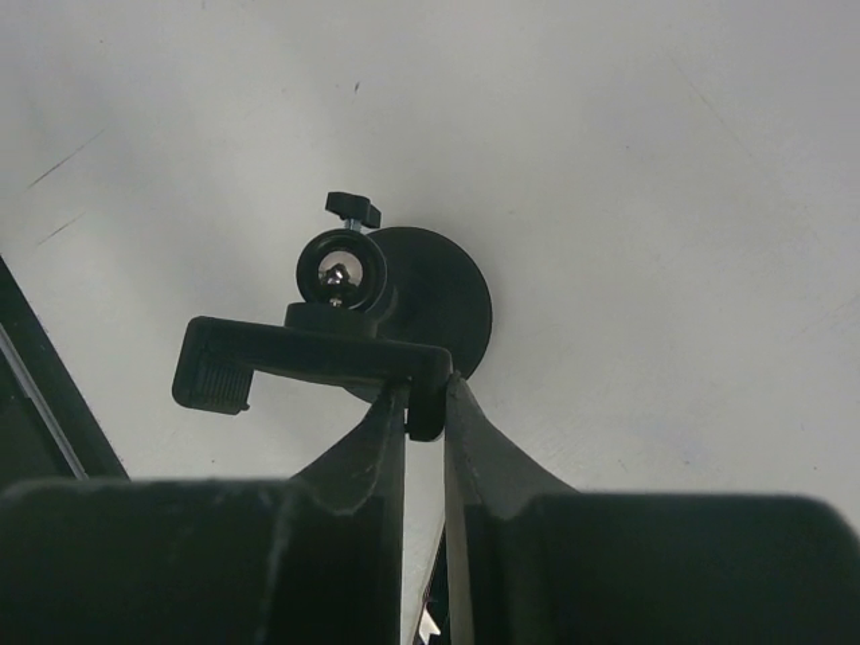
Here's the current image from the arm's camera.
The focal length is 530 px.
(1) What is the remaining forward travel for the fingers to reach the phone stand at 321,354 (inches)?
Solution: Still 0.2 in.
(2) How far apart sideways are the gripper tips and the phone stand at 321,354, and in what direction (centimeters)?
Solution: Probably 2.9 cm left.
